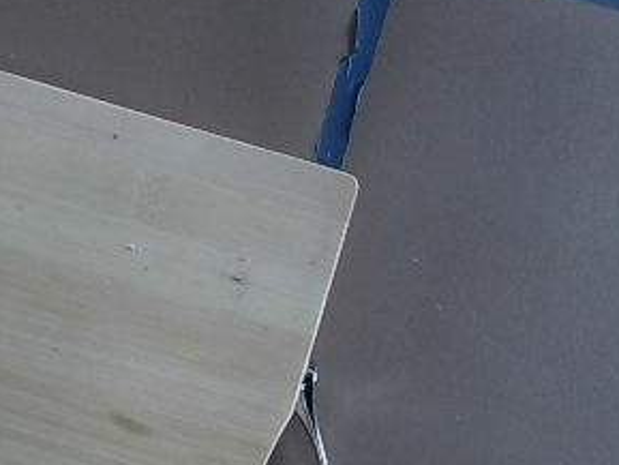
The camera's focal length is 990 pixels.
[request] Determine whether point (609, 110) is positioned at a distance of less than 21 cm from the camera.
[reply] no
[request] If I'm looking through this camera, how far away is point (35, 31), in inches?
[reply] 13.0 in
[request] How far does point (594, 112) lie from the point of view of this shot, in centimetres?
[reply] 35.8 cm
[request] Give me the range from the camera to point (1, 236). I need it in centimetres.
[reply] 31.1 cm
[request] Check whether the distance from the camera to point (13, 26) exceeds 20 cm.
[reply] yes
